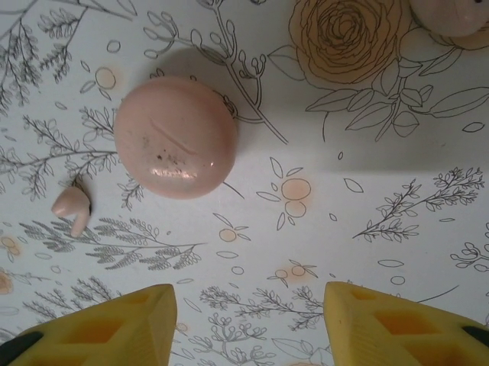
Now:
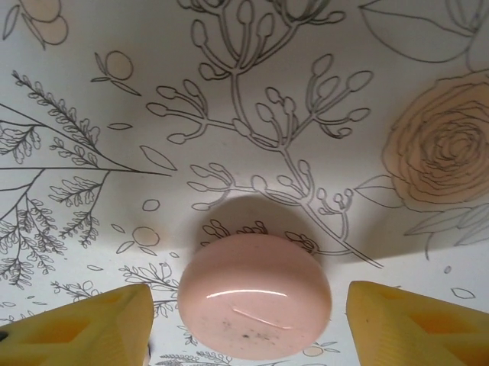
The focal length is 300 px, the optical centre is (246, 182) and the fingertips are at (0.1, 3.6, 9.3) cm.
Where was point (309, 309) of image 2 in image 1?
[210, 138]
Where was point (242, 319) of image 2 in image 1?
[158, 136]
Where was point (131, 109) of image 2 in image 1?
out of view
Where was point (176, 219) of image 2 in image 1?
[130, 64]
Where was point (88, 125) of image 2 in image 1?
out of view
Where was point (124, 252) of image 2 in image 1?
[86, 92]
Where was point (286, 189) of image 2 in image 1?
[215, 47]
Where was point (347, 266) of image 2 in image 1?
[259, 137]
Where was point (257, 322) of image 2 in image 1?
[169, 141]
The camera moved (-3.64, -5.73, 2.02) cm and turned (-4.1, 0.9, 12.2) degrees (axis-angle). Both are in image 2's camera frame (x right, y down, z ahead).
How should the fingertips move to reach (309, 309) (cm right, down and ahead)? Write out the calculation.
Match in image 1: (210, 138)
Lens distortion: small
Without the rotation = (210, 138) rotated by (4.1, -0.9, -12.2) degrees = (194, 125)
Parallax in y = 125 - 309 = -184 px
Pixels from centre = 125 - 182 = -57 px
Depth = (focal length × move down - pixels from centre × move ahead) / parallax = (300 × (-5.73) - (-57) × 2.02) / (-184) = (-1719 - (-115.14)) / (-184) = -1603.86 / (-184) = 8.7 cm
Right of the camera = (x - centre x) × depth / focal length = (309 - 246) × 8.7 / 300 = 1.8 cm
Down from the camera = (y - centre y) × depth / focal length = (309 - 182) × 8.7 / 300 = 3.7 cm
From the fingertips = (right, down, depth) - fingertips = (1.8, 3.7, 8.7) - (0.1, 3.6, 9.3) = (1.7, 0.1, -0.6) cm
If I closed now, would that point be between the fingertips? yes
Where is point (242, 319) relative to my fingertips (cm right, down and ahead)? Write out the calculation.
Match in image 1: (158, 136)
Lens distortion: small
Without the rotation = (158, 136) rotated by (4.1, -0.9, -12.2) degrees = (142, 134)
Parallax in y = 134 - 319 = -185 px
Pixels from centre = 134 - 182 = -48 px
Depth = (focal length × move down - pixels from centre × move ahead) / parallax = (300 × (-5.73) - (-48) × 2.02) / (-185) = (-1719 - (-96.96)) / (-185) = -1622.04 / (-185) = 8.8 cm
Right of the camera = (x - centre x) × depth / focal length = (242 - 246) × 8.8 / 300 = -0.1 cm
Down from the camera = (y - centre y) × depth / focal length = (319 - 182) × 8.8 / 300 = 4.0 cm
From the fingertips = (right, down, depth) - fingertips = (-0.1, 4.0, 8.8) - (0.1, 3.6, 9.3) = (-0.2, 0.4, -0.5) cm
If I closed now, would that point be between the fingertips? yes
